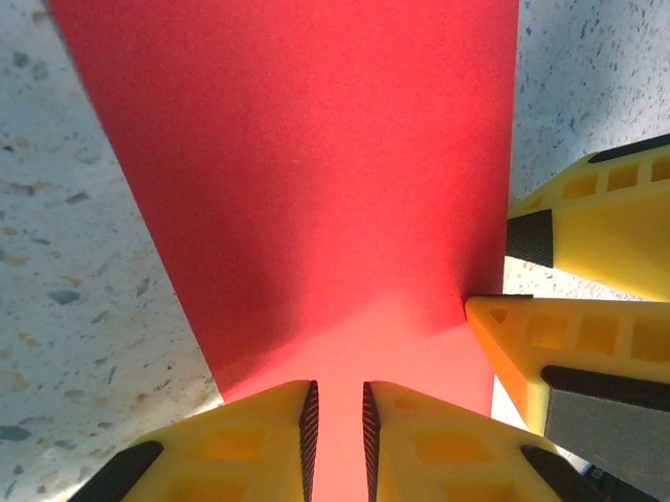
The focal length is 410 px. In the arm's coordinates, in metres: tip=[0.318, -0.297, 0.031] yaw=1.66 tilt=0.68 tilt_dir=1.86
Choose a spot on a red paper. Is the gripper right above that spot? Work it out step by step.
Red paper: pixel (314, 188)
Going straight down, the gripper lands at: (299, 363)
Error right in the picture ≈ 0.005 m
Error up in the picture ≈ 0.046 m
Picture right, in the arm's axes = (cos(yaw), sin(yaw)) = (cos(1.66), sin(1.66)) = (-0.089, 0.996)
Picture up, in the arm's axes = (-sin(yaw), cos(yaw)) = (-0.996, -0.089)
Move = error right × picture right + error up × picture up = 0.005 × (-0.089, 0.996) + 0.046 × (-0.996, -0.089) = (-0.046, 0.001) m
New position = tip + move = (0.318, -0.297) + (-0.046, 0.001) = (0.272, -0.296) m
Distance to move = √((-0.046)² + 0.001²) = 0.046 m
Lined up (within 0.02 m)? 0.046 ≥ 0.02, so no
